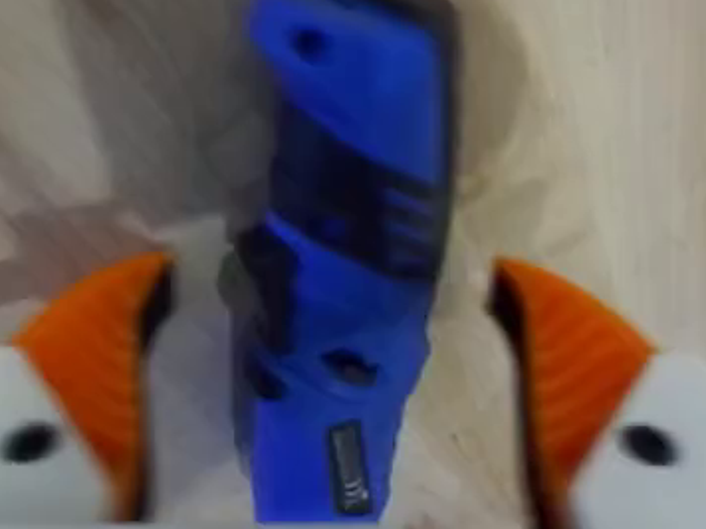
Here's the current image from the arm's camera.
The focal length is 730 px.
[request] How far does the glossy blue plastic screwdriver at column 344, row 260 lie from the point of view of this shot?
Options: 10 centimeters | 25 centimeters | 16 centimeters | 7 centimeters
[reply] 16 centimeters
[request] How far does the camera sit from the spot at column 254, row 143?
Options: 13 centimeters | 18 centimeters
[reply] 18 centimeters
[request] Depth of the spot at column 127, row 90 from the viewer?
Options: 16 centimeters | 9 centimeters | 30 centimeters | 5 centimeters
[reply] 16 centimeters
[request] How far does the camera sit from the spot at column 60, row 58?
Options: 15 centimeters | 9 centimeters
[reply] 15 centimeters
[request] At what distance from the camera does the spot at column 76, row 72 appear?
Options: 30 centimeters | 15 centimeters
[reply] 15 centimeters
